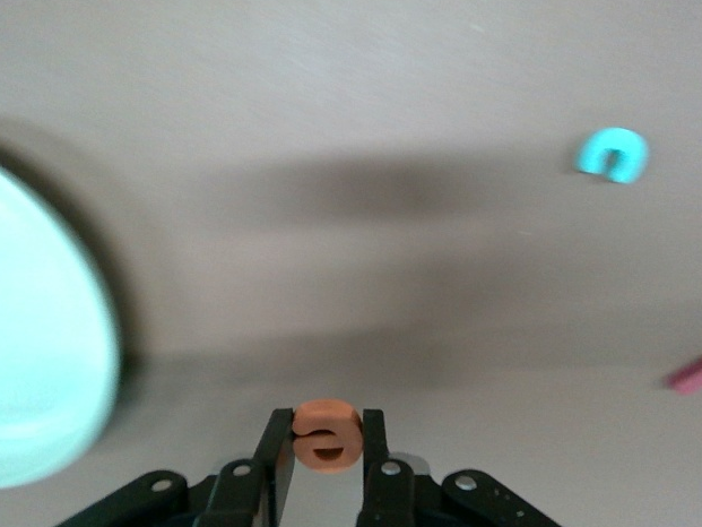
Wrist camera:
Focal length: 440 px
Checking: how far is the point at 386,121 from my camera right now in cm? Tell me briefly.
Looks like 19.7 cm.

What's the camera's distance to the point at 695,184 in cm? Tell me briefly.
19.7 cm.

In this picture, how far from the camera is the point at 687,146 in cm? Answer in a sentence.
It's roughly 19.2 cm from the lens.

What depth does the camera see the point at 311,325 at in cm? Answer in a sentence.
That's 23.0 cm.

distance camera the point at 197,394
In cm, please. Tell me briefly.
24.7 cm from the camera.

